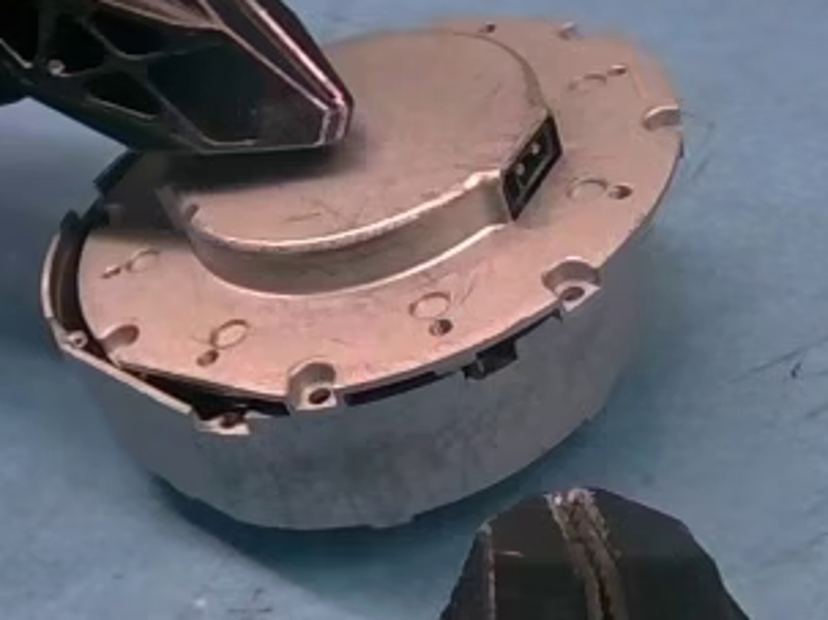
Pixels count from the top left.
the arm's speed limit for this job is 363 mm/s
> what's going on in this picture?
a round metal housing with a raised top and small holes around its rim sits on a blue surface, with dark gripper fingers close to it.
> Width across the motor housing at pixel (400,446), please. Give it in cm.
approximately 5.2 centimeters
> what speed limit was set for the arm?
the arm's speed limit is 363 mm/s.
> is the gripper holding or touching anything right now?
not gripping anything, though one finger is over the metal part and may be touching it
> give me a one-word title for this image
housing
